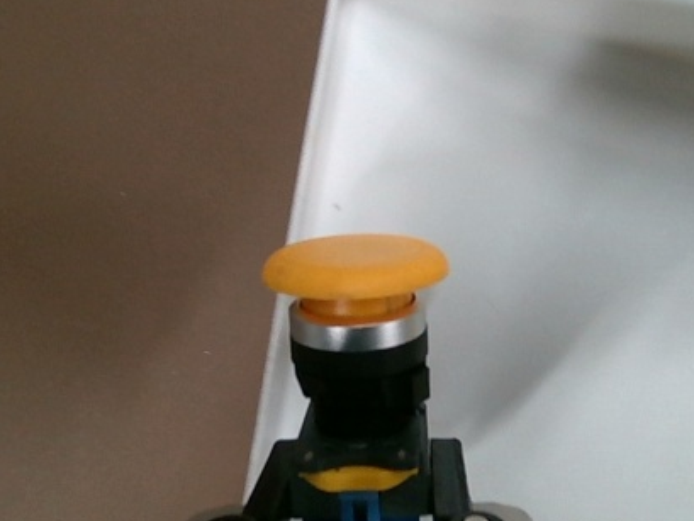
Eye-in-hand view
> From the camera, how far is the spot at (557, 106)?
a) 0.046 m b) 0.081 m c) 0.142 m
c)
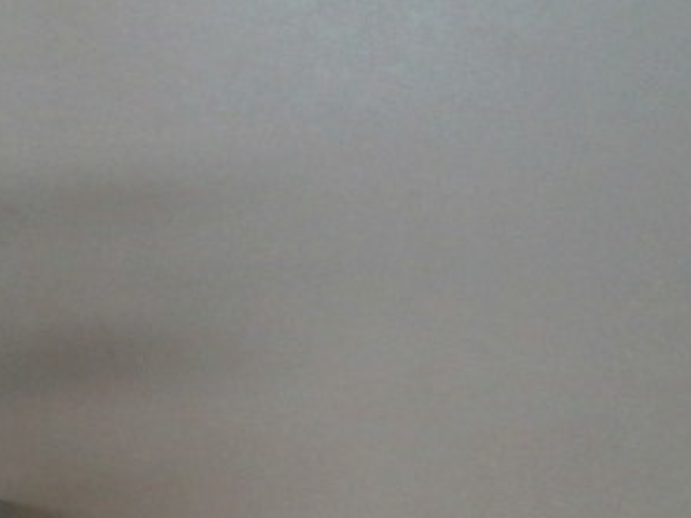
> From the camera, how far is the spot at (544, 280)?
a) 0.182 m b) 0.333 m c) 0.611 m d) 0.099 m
c)
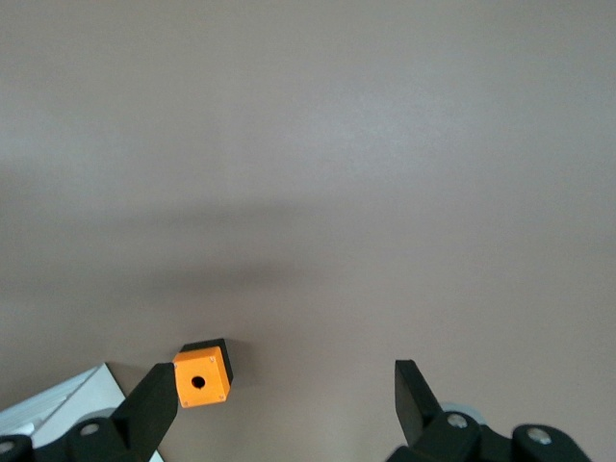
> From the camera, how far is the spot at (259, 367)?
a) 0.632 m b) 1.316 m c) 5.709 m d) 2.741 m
a)
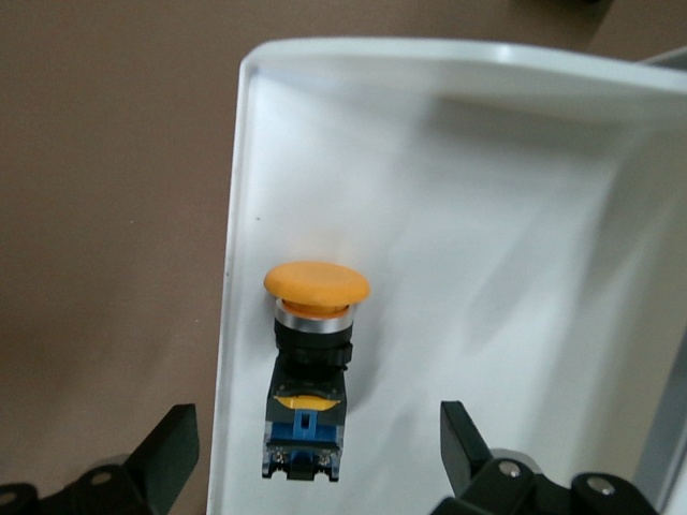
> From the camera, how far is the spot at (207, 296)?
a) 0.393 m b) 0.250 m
a)
